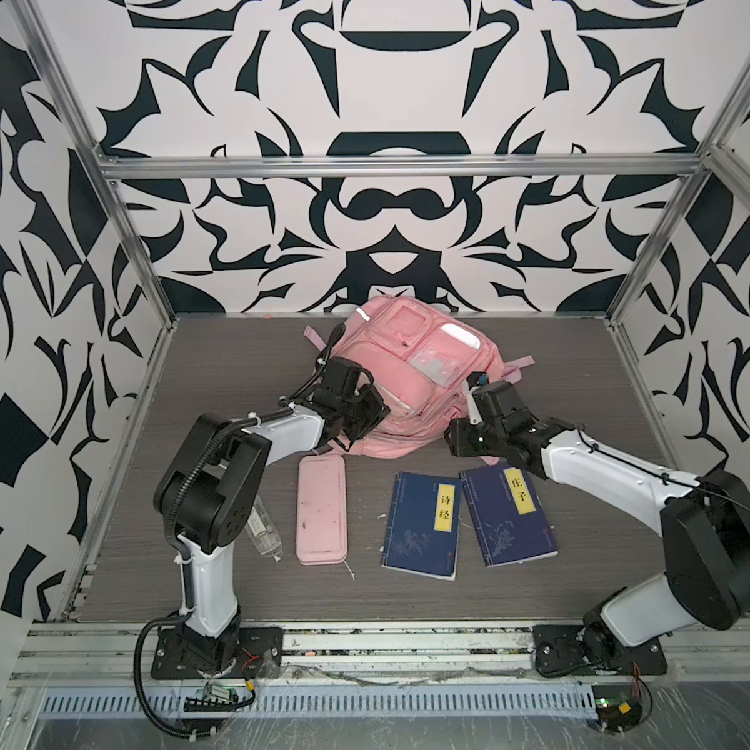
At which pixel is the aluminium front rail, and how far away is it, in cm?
(49, 651), 76.4 cm
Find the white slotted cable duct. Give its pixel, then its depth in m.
(118, 704), 0.712 m
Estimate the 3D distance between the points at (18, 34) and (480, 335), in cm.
101.9
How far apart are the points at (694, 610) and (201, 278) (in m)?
1.14
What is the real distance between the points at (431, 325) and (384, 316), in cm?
12.0
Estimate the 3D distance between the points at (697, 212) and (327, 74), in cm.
81.9
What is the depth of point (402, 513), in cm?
90.0
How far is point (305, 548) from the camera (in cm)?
84.0
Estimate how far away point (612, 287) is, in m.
1.23
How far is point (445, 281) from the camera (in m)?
1.23
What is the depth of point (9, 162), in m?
0.74
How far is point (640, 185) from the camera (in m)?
1.01
